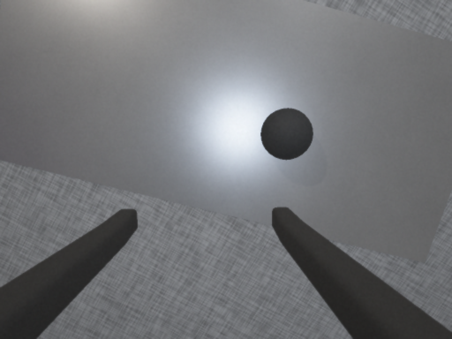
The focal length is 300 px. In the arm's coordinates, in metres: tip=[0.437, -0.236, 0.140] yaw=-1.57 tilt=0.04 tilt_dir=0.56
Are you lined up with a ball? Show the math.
Ball: pixel (286, 133)
Going straight down, the gripper lands at: (216, 161)
Error right in the picture ≈ 0.072 m
Error up in the picture ≈ 0.034 m
Picture right, in the arm's axes = (cos(yaw), sin(yaw)) = (cos(-1.57), sin(-1.57)) = (0.001, -1.000)
Picture up, in the arm's axes = (-sin(yaw), cos(yaw)) = (1.000, 0.001)
Move = error right · picture right + error up · picture up = 0.072 · (0.001, -1.000) + 0.034 · (1.000, 0.001) = (0.034, -0.072) m
Target = tip + move = (0.437, -0.236) + (0.034, -0.072) = (0.471, -0.308) m
Length of the move = √(0.034² + (-0.072)²) = 0.080 m
Lined up (within 0.02 m)? 0.080 ≥ 0.02, so no
